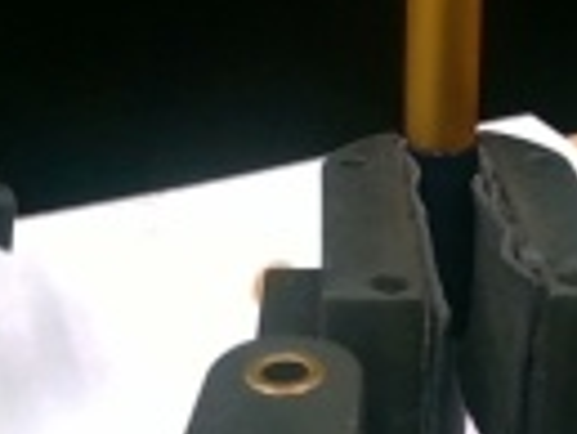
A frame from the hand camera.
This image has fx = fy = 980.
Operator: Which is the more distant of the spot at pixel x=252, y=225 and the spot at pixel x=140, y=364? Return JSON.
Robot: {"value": "spot at pixel x=252, y=225"}
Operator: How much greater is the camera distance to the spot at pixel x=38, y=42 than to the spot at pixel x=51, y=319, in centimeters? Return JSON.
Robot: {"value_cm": 51.7}
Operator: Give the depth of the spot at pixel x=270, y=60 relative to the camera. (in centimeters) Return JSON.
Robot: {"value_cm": 109.2}
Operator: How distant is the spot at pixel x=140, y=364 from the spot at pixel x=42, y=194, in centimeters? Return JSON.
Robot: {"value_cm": 65.7}
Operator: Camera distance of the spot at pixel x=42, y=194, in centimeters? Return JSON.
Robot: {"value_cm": 105.6}
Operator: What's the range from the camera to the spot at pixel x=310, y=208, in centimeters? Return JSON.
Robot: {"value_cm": 54.3}
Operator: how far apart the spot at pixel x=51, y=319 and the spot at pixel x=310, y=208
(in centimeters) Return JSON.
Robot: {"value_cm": 15.4}
